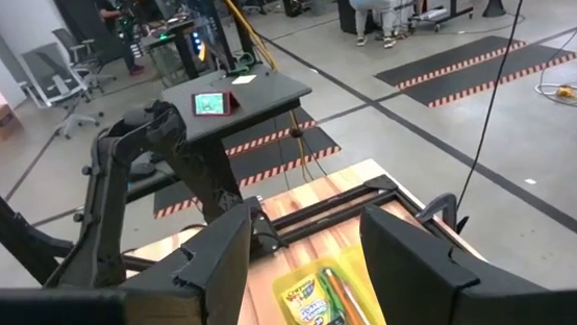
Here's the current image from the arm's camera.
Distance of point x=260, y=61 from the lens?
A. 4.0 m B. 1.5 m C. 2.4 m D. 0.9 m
B
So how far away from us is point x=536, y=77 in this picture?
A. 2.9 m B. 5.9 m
A
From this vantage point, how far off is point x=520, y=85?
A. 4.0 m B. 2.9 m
B
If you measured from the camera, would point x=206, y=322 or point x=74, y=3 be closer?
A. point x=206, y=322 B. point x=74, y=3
A
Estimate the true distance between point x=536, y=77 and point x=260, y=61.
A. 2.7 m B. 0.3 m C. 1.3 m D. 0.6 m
A
